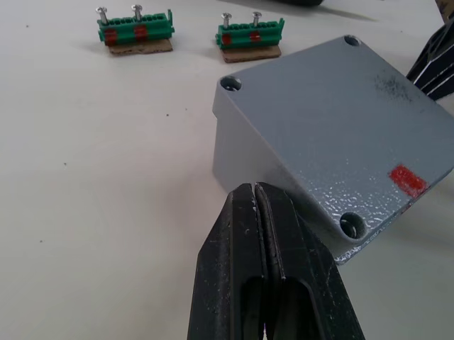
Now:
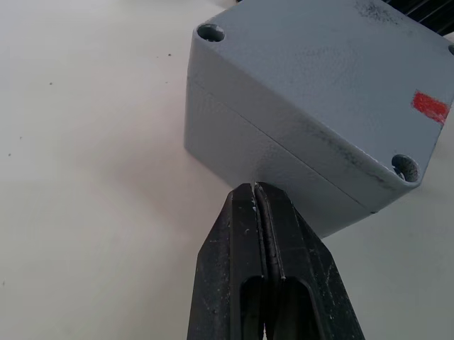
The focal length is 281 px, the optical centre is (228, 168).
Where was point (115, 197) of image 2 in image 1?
[149, 260]
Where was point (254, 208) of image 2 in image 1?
on the gripper
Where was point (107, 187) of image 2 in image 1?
[140, 250]
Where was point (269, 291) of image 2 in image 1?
on the gripper
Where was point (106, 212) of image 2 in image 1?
[143, 274]
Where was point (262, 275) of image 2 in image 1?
on the gripper
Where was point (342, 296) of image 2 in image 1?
on the gripper
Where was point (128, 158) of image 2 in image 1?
[154, 219]
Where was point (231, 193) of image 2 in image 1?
on the gripper
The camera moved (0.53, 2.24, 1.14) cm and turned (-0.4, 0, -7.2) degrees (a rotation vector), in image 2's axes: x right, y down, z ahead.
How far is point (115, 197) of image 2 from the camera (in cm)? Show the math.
In image 1: (149, 260)
Lens distortion: small
Corrected for the turn = (149, 260) rotated by (0.4, 0, 7.2) degrees = (138, 247)
Disparity in y = 247 - 197 = 50 px
Pixels from centre = 247 - 168 = 79 px
Depth = (focal length × move down - pixels from centre × move ahead) / disparity = (281 × 2.24 - 79 × 1.14) / 50 = (629.44 - 90.06) / 50 = 539.38 / 50 = 10.8 cm
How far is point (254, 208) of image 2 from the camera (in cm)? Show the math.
In image 1: it moves with the camera, so can't triangulate
Depth ≈ 7.9 cm
